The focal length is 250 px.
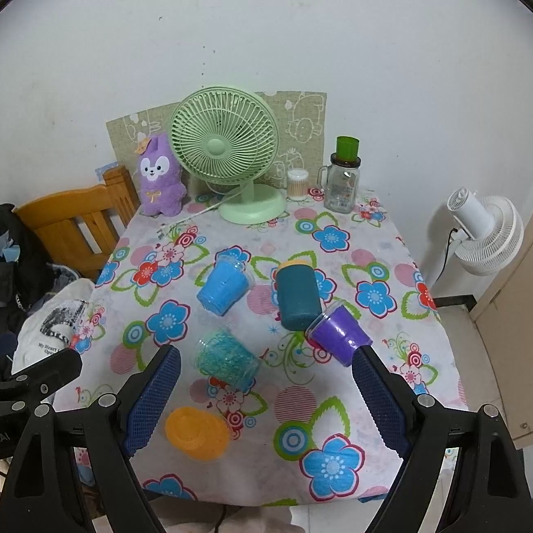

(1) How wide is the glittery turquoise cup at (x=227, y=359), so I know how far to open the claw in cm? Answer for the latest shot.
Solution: 7.9
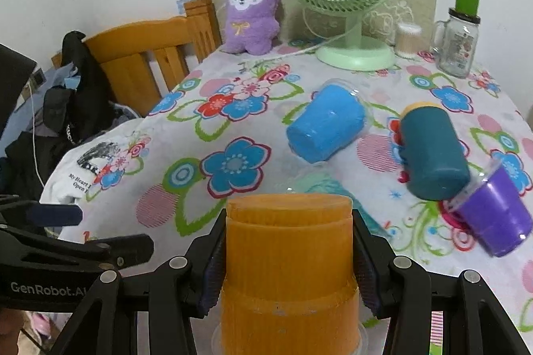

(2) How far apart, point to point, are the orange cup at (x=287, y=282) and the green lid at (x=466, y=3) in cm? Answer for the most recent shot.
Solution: 52.9
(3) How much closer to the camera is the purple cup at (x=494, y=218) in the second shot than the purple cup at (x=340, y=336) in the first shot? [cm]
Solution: 17.1
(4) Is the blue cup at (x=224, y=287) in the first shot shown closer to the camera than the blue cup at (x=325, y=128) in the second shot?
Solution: No.
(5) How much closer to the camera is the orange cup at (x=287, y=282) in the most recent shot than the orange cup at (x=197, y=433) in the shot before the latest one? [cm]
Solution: 14.8
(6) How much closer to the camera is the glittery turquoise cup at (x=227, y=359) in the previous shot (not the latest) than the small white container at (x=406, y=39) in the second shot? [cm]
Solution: 14.3
